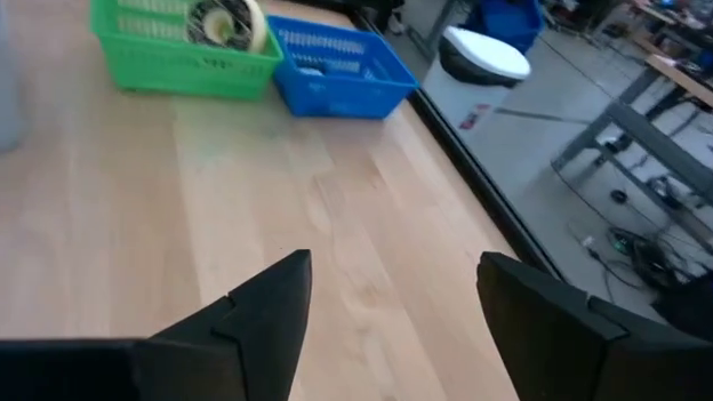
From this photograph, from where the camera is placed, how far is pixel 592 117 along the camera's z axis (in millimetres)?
3512

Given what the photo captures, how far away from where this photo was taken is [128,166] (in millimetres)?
275

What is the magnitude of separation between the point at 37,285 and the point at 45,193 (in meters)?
0.067

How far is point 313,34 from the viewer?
432mm

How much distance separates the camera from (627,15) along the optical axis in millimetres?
4555

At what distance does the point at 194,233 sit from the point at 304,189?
10.2 centimetres

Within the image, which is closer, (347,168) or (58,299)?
(58,299)

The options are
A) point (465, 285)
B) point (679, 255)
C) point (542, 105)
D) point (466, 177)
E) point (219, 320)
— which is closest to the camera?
point (219, 320)

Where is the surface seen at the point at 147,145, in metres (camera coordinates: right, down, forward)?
(-0.167, -0.044, 0.294)

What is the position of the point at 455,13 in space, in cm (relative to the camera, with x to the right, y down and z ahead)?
(81.1, -153.8, 301.2)

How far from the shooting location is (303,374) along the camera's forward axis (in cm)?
22.4

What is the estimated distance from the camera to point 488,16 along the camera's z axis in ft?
9.001

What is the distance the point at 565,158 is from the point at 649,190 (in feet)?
1.727

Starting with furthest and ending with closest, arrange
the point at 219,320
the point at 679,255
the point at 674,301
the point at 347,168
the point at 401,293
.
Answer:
the point at 679,255 > the point at 674,301 > the point at 347,168 > the point at 401,293 > the point at 219,320

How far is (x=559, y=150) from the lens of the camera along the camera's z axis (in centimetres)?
274.7

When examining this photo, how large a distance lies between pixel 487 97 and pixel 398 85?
1.422 m

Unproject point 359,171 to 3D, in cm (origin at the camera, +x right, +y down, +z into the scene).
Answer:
(0.3, -2.9, 37.2)

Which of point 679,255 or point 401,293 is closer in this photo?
point 401,293

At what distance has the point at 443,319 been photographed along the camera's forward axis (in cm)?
28.9

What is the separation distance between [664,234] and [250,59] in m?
2.873

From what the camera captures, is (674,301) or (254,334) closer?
(254,334)

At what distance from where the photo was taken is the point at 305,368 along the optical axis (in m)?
0.227

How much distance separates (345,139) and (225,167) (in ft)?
0.450
